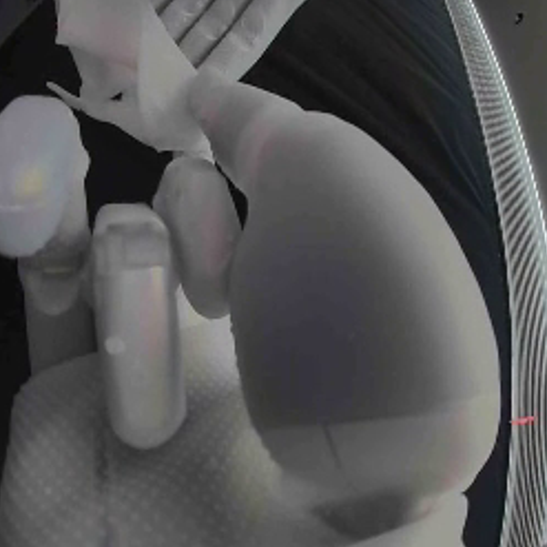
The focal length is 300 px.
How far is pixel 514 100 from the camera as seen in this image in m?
1.174

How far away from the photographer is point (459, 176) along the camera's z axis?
1.169m

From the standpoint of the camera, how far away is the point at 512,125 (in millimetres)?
1187

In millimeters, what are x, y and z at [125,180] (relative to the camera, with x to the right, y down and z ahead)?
(-282, -131, 508)

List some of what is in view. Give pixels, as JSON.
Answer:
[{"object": "sheet face mask", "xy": [131, 56]}]

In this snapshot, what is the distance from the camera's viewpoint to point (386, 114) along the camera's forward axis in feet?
3.389

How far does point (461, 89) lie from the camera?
4.540 ft

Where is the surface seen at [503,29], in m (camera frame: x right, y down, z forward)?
(1.442, -1.058, 1.219)

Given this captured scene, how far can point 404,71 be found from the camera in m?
1.157

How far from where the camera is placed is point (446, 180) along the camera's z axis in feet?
3.663

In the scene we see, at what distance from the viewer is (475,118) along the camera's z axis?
1374mm
